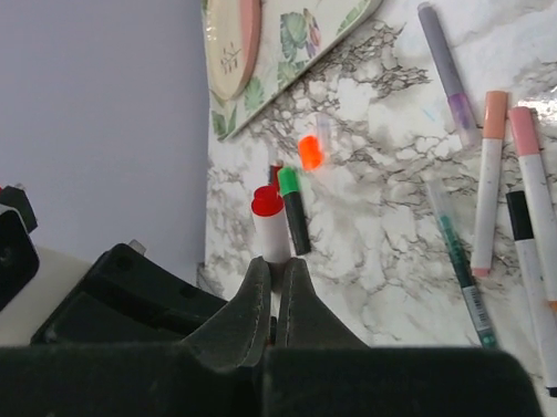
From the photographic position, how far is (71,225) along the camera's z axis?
0.793 m

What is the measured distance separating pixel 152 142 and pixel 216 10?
0.858ft

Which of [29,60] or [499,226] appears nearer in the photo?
[499,226]

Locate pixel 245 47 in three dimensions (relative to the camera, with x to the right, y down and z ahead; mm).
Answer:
(-45, -224, 604)

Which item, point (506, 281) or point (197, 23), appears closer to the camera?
point (506, 281)

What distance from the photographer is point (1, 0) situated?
67.2 centimetres

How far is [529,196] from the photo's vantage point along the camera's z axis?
249 mm

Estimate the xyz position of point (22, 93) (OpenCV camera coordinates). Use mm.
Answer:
(-409, -184, 712)

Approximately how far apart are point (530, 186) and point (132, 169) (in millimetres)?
704

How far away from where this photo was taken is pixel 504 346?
0.917ft

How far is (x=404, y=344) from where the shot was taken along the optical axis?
36.7 cm

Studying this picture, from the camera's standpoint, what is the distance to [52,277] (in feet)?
0.669

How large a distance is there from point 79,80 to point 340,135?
0.516 metres

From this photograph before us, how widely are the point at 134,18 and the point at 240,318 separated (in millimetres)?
780

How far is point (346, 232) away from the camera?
0.438 meters

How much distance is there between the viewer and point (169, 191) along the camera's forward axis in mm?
851

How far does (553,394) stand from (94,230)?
0.758 metres

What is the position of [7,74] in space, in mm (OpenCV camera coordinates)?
(-424, -210, 697)

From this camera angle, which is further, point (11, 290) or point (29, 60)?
point (29, 60)

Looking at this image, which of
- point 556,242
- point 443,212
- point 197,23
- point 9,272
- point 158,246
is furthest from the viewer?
point 158,246

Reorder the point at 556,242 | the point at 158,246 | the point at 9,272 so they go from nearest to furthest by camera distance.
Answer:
the point at 9,272 < the point at 556,242 < the point at 158,246

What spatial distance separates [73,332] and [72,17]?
0.692 meters

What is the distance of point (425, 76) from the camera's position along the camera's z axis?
33.1 centimetres
